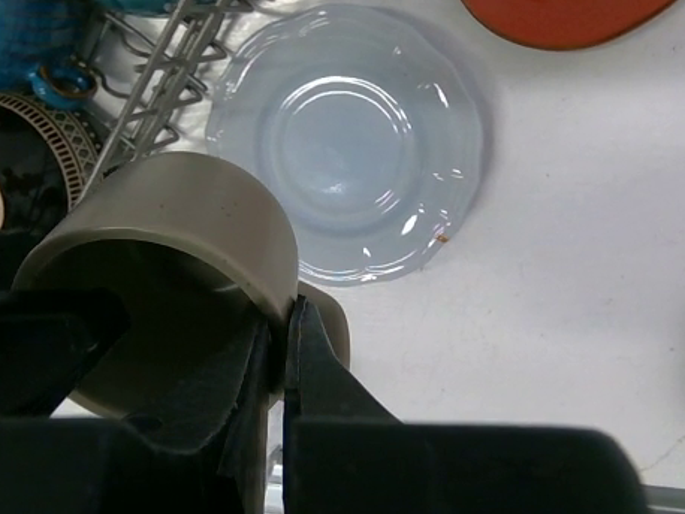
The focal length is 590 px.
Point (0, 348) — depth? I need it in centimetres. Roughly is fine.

12 centimetres

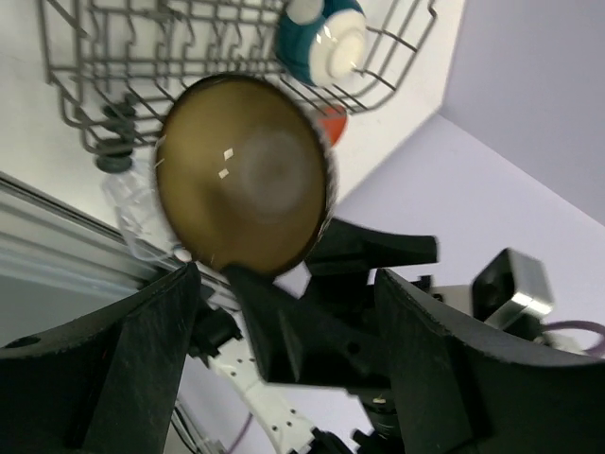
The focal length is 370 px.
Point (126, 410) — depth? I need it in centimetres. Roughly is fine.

9 centimetres

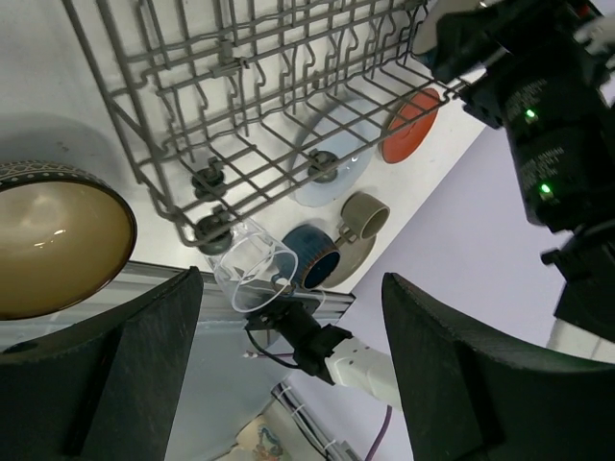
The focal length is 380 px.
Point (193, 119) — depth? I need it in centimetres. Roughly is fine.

31 centimetres

